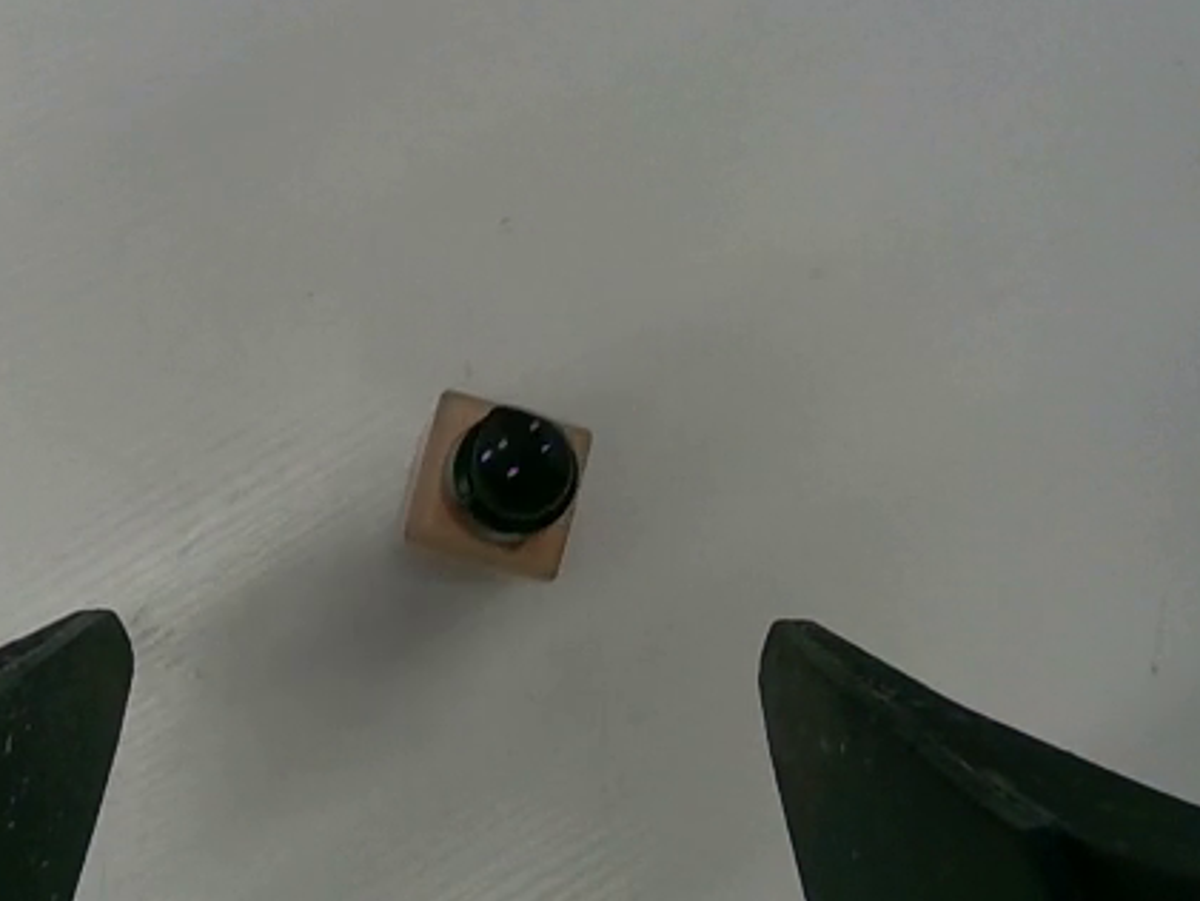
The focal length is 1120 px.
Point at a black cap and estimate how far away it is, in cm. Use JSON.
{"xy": [511, 466], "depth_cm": 18.4}
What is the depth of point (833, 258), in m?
0.294
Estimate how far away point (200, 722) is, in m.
0.267
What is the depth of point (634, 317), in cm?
28.6
